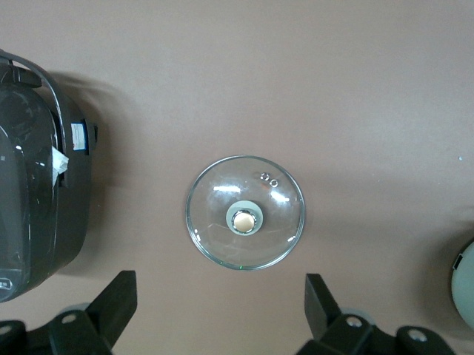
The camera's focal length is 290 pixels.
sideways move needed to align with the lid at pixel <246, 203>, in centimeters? It comes to 2.3 centimeters to the right.
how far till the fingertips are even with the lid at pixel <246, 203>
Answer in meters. The lid at pixel <246, 203> is 0.391 meters ahead.
